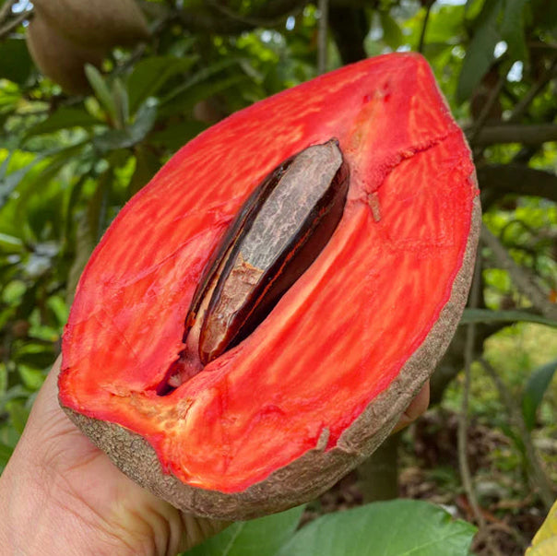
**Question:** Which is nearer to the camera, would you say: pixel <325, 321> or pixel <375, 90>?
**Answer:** pixel <325, 321>

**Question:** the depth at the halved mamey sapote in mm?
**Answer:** 277 millimetres

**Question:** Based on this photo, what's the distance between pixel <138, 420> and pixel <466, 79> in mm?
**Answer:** 202 millimetres

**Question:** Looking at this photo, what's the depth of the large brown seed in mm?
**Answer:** 291 millimetres

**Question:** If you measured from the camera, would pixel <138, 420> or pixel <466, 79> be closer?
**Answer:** pixel <138, 420>

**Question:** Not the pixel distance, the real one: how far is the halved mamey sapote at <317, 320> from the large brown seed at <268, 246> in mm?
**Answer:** 29 millimetres

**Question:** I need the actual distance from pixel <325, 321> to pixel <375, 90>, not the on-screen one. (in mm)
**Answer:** 87 millimetres

